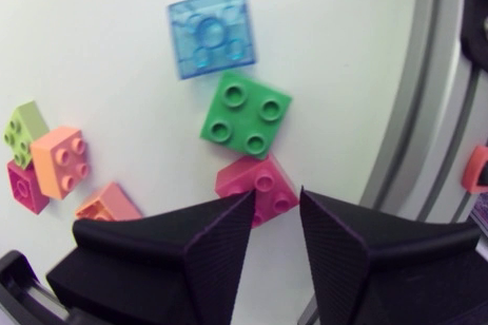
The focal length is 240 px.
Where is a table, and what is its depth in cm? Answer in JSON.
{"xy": [85, 24], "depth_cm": 9.1}
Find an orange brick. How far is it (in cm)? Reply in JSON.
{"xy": [109, 204], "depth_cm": 10.4}
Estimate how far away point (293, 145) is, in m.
0.128
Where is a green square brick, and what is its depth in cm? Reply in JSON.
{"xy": [245, 115], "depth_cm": 10.0}
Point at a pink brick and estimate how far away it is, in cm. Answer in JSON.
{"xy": [255, 185], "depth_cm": 10.5}
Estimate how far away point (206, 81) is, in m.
0.111
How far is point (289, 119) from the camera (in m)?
0.123
